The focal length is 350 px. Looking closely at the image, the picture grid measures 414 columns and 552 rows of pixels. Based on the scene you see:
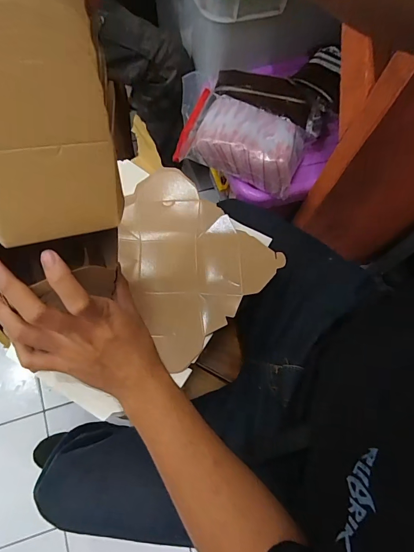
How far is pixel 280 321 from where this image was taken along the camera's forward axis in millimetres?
531

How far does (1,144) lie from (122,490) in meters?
0.458

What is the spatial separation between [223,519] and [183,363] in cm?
21.3

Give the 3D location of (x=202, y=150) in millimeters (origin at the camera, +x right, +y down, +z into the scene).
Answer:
(-14, -230, 676)

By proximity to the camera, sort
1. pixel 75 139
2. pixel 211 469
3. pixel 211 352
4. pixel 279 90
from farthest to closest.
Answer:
pixel 279 90 → pixel 211 352 → pixel 211 469 → pixel 75 139

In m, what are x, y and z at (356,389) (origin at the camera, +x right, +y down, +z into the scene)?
(0.180, 0.143, 0.438)

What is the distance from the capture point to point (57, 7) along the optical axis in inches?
8.98

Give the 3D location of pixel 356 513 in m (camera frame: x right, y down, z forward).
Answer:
(0.098, 0.161, 0.234)

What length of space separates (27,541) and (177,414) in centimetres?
83.9

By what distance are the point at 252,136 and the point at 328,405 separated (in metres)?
0.494

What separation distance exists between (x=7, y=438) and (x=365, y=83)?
3.637ft

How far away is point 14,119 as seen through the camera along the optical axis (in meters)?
0.232

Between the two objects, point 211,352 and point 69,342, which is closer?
point 69,342

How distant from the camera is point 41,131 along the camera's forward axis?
242mm

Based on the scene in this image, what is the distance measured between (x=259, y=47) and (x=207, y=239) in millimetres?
522

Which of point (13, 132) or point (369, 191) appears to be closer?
point (13, 132)

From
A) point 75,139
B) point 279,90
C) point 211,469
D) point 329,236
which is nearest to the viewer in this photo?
point 75,139

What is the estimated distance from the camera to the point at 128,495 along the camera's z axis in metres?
0.465

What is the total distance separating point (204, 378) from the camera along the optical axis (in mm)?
616

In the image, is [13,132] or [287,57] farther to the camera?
[287,57]

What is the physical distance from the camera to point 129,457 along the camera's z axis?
50.3 centimetres

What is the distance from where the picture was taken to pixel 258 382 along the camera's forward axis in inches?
19.28

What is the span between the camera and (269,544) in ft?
0.877
